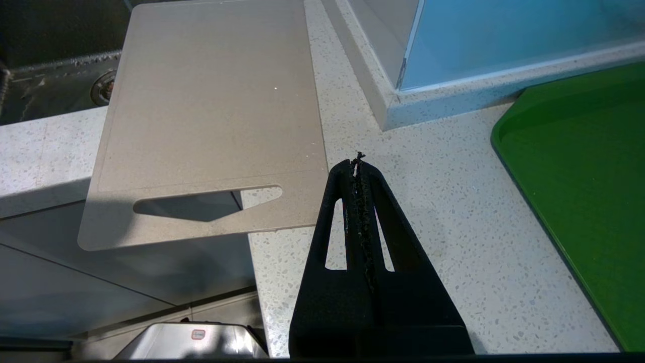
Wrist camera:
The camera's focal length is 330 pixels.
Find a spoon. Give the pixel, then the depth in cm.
Spoon not found

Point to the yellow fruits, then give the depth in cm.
Not in this picture

Find the dark green mat and give the pixel.
580,166

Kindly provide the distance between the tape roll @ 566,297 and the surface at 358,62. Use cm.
No tape roll in view

Depth to the cream cutting board @ 211,100, please. Use cm.
40.0

